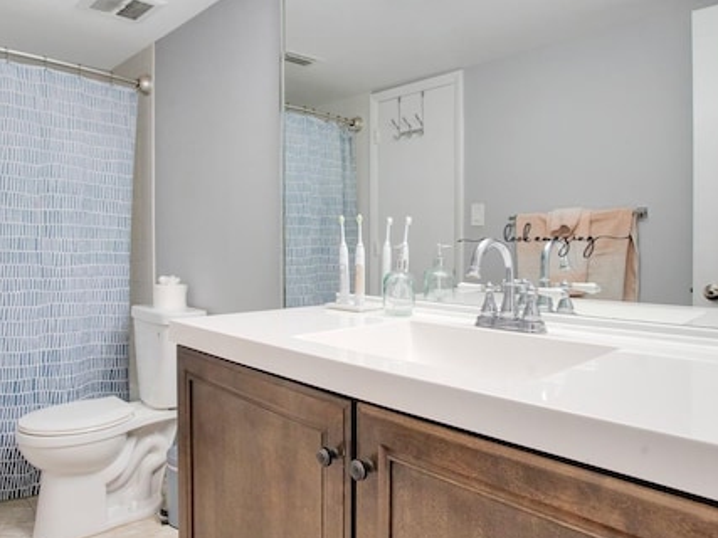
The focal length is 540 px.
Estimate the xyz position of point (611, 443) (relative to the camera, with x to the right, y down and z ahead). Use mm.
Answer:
(267, 183, 591)

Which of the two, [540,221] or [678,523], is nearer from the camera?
[678,523]

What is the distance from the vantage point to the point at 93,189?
2.46m

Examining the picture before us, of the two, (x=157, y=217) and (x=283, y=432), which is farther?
(x=157, y=217)

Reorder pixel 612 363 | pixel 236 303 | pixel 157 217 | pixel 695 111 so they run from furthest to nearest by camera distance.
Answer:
pixel 157 217 > pixel 236 303 > pixel 695 111 > pixel 612 363

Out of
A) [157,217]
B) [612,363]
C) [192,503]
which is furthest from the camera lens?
[157,217]

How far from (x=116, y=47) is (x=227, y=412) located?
229 cm

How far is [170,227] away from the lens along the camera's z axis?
2.53 meters

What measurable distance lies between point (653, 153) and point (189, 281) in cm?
191

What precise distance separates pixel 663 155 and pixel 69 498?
2.18 metres

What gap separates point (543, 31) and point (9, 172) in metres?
2.16

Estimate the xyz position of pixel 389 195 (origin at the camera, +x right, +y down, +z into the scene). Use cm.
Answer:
(9, -23, 165)

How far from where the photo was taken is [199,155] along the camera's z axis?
2308 millimetres

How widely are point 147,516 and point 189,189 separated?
1371mm

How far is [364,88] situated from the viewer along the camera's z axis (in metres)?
1.64

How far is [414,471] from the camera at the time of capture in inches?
31.2

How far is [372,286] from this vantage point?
5.64 ft

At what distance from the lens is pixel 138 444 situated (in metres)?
2.22

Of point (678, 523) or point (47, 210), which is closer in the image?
point (678, 523)

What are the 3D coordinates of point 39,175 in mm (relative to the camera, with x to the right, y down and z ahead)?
(-1405, -412, 2288)

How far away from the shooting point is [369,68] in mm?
1613

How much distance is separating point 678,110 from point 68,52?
9.18 ft

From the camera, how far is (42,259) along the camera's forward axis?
231 cm
